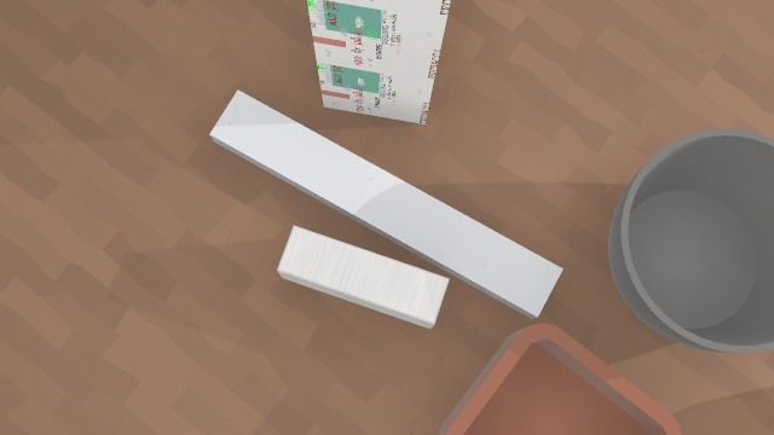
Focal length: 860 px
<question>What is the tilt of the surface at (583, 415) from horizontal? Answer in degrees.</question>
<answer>0</answer>
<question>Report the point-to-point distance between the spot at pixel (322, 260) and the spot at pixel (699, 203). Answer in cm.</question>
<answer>20</answer>
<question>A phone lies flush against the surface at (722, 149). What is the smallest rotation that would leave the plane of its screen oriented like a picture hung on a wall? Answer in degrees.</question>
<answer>6</answer>
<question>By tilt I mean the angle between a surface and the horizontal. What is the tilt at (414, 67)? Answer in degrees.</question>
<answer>90</answer>
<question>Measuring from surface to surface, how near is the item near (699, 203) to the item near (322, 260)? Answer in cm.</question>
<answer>8</answer>
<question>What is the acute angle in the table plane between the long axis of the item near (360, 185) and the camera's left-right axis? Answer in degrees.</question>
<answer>29</answer>
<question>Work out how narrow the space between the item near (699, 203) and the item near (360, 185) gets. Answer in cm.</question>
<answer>2</answer>
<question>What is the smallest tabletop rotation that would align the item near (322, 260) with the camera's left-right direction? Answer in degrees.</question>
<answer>19</answer>
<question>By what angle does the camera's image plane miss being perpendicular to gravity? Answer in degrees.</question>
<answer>12</answer>
